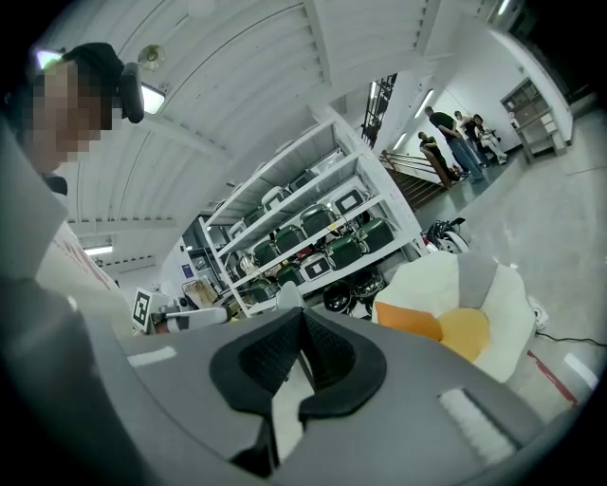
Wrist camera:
Pick the farther one: the spot at pixel (339, 223) or the spot at pixel (259, 177). spot at pixel (259, 177)
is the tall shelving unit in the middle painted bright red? no, it's white
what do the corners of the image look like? dark, with heavy fisheye vignetting
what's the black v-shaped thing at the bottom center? the gripper's jaws
From the camera, how far is the spot located at (405, 321), in metres? Just the number. 0.51
Say how far the spot at pixel (375, 140) is from the spot located at (405, 321). (in metres) Just the number. 6.84
Would the spot at pixel (375, 140) be more than 2.6 m from the camera in this shot? Yes.
